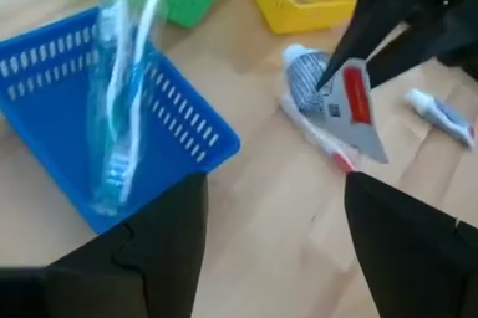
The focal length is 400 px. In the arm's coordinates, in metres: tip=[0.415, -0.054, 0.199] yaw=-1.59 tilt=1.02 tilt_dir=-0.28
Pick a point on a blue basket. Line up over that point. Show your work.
Blue basket: pixel (30, 71)
Spot straight below the gripper: (138, 316)
Offset right in the image ≈ -0.107 m
Offset up in the image ≈ 0.150 m
Image right, in the arm's axes = (cos(yaw), sin(yaw)) = (cos(-1.59), sin(-1.59)) = (-0.019, -1.000)
Image up, in the arm's axes = (-sin(yaw), cos(yaw)) = (1.000, -0.019)
Move = offset right · image right + offset up · image up = -0.107 · (-0.019, -1.000) + 0.150 · (1.000, -0.019) = (0.152, 0.104) m
Goal = tip + move = (0.415, -0.054) + (0.152, 0.104) = (0.567, 0.050) m
Distance to move = √(0.152² + 0.104²) = 0.184 m
Lined up to begin with (within 0.02 m)? 0.184 ≥ 0.02, so no
